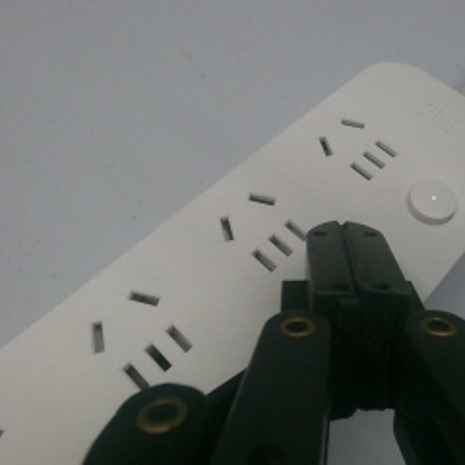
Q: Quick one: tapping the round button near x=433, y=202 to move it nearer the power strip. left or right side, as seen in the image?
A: Right.
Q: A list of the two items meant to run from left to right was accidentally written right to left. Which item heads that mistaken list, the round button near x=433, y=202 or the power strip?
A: The round button.
